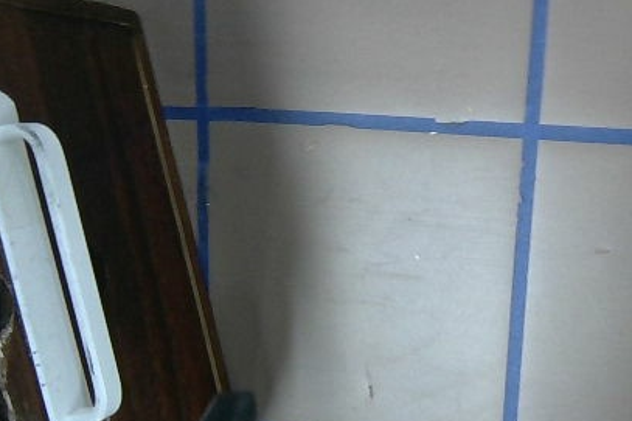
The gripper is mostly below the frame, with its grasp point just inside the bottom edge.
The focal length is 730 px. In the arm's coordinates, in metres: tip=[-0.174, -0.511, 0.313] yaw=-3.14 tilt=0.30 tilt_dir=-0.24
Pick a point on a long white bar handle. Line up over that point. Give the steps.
Long white bar handle: pixel (2, 139)
Going straight down, the gripper lands at: (594, 224)
Gap right in the image ≈ -0.286 m
Gap up in the image ≈ 0.059 m
Image right, in the arm's axes = (cos(yaw), sin(yaw)) = (cos(-3.14), sin(-3.14)) = (-1.000, -0.002)
Image up, in the arm's axes = (-sin(yaw), cos(yaw)) = (0.002, -1.000)
Move = gap right × image right + gap up × image up = -0.286 × (-1.000, -0.002) + 0.059 × (0.002, -1.000) = (0.286, -0.058) m
Goal = tip + move = (-0.174, -0.511) + (0.286, -0.058) = (0.112, -0.569) m
Length of the move = √(0.286² + (-0.058)²) = 0.292 m
Already lined up (within 0.02 m)? 0.292 ≥ 0.02, so no
